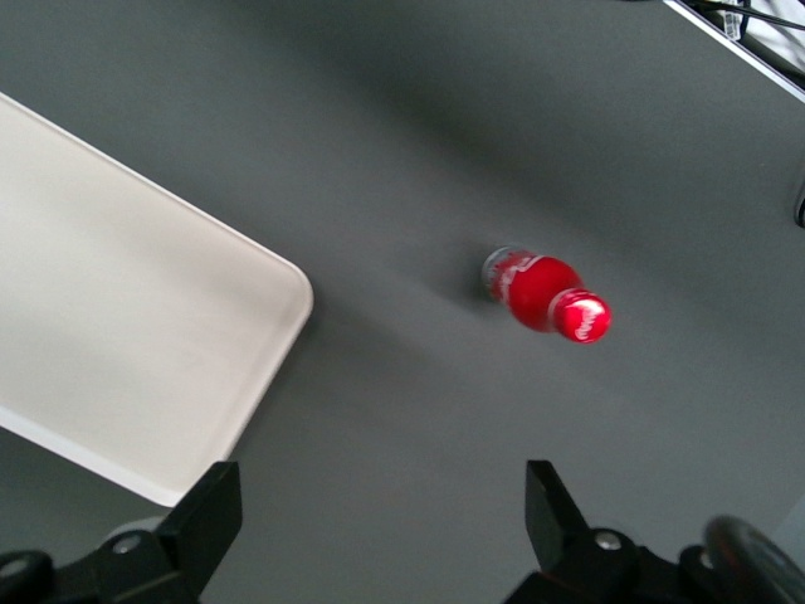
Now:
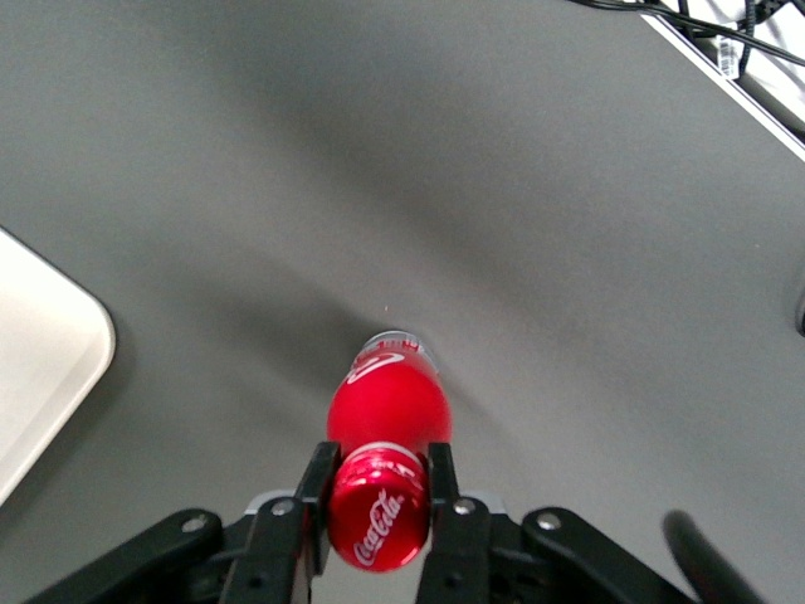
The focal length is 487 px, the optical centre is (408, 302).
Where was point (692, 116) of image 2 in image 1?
[707, 73]
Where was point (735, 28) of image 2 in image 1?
[736, 4]
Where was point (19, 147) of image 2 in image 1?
[228, 164]
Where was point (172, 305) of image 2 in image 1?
[348, 261]
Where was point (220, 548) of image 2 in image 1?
on the gripper
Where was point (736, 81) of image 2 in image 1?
[739, 41]
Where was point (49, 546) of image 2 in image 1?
[286, 437]
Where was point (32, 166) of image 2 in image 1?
[238, 176]
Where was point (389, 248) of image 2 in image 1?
[495, 201]
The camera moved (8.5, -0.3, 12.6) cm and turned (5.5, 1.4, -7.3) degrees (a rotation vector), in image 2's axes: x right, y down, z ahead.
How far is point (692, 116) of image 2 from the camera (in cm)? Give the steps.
Match in image 1: (707, 73)
Lens distortion: small
Corrected for the turn = (707, 73) rotated by (-5.5, -1.4, 7.3) degrees = (703, 167)
Parallax in y = 167 − 116 = 51 px
Pixels from centre = 167 − 302 = -135 px
Depth = (focal length × move down − pixels from centre × move ahead) ÷ parallax = (487 × (-0.3) − (-135) × 12.6) ÷ 51 = (-146.1 − (-1701)) ÷ 51 = 1554.9 ÷ 51 = 30.5 cm
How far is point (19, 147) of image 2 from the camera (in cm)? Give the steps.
Match in image 1: (228, 164)
Lens distortion: small
Corrected for the turn = (228, 164) rotated by (-5.5, -1.4, 7.3) degrees = (235, 190)
Parallax in x = 235 − 19 = 216 px
Pixels from centre = 235 − 408 = -173 px
Depth = (focal length × move right − pixels from centre × move ahead) ÷ parallax = (487 × 8.5 − (-173) × 12.6) ÷ 216 = (4139.5 − (-2179.8)) ÷ 216 = 6319.3 ÷ 216 = 29.3 cm
